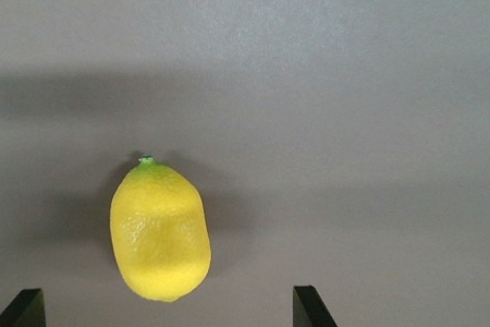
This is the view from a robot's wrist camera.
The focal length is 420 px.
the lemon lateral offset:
left: 1 centimeter
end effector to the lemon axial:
8 centimeters
